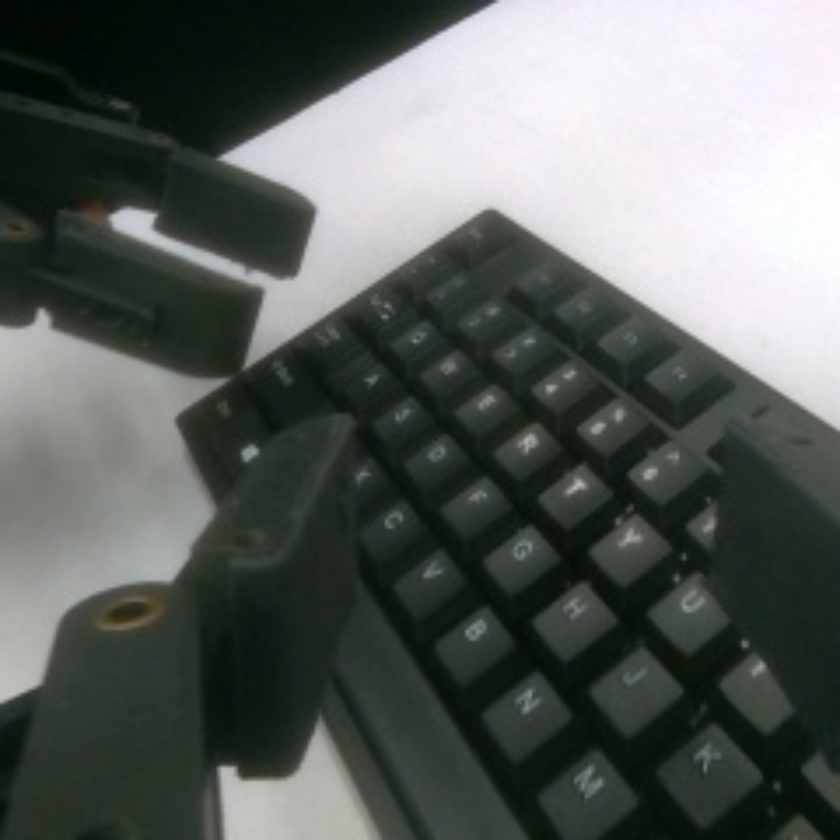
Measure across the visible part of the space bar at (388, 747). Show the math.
Actual size ≈ 2.4 cm
Edges: (351, 771), (446, 711)
Size in the image = √((446 − 351)² + (771 − 711)²) = 112 px
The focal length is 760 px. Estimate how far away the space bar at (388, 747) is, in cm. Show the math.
Distance = focal length × actual size / size in the image = 760 × 2.4 / 112 = 16.3 cm
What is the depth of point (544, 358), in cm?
20.4
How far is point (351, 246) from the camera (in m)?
0.301
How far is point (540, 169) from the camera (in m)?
0.302
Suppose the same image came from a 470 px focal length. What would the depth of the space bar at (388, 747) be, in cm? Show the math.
Distance = focal length × actual size / size in the image = 470 × 2.4 / 112 = 10.1 cm
